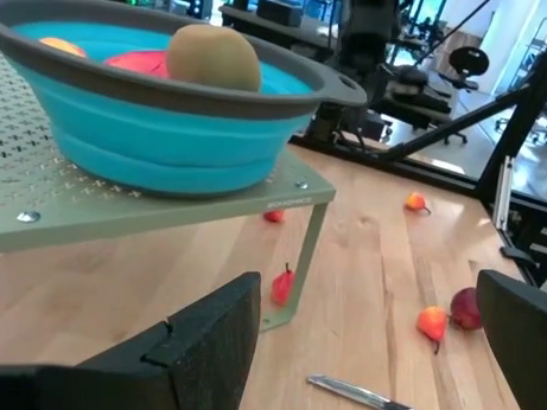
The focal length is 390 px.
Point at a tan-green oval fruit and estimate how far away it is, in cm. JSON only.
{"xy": [211, 58], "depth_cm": 21.1}
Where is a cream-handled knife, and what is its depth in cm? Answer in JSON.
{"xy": [358, 395], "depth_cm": 32.8}
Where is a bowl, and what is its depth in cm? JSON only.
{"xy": [177, 138], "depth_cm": 19.0}
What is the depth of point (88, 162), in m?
0.21
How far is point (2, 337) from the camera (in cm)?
28.8
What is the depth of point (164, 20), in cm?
30.8
